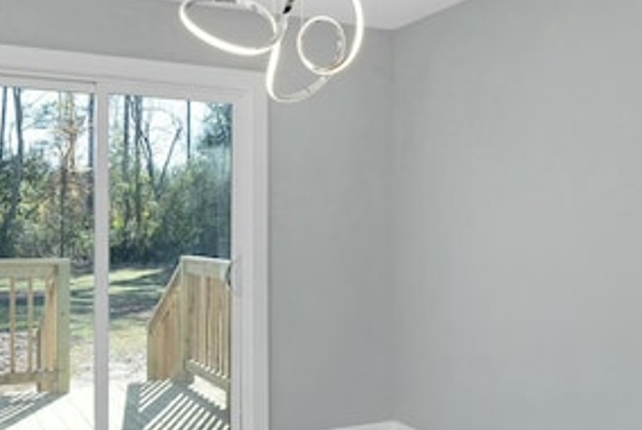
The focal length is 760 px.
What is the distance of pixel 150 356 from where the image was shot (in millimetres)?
3958

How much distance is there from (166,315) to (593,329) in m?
2.14

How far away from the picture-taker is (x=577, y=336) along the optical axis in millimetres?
3281

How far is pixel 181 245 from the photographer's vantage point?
4.04m

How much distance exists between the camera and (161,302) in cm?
399

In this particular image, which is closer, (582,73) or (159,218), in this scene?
(582,73)

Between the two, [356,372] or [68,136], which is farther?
[356,372]

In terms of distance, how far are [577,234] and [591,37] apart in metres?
0.85

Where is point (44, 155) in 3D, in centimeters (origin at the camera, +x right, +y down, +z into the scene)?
(-136, -29, 372)

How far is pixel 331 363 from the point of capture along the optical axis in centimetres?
437

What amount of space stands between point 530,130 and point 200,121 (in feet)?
5.67

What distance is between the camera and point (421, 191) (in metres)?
4.34

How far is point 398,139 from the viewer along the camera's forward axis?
4.54m

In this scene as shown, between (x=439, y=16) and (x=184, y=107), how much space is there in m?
1.49

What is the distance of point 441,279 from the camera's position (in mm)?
4174

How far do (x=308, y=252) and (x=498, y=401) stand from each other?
132 cm

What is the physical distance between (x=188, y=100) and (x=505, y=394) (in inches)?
87.9

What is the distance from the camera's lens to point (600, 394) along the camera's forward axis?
10.4ft

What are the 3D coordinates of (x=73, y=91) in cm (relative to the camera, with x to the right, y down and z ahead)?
(-123, -61, 378)

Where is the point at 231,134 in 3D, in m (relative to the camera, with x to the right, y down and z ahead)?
(-0.49, -0.44, 4.18)

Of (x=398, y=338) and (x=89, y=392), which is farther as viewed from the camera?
(x=398, y=338)
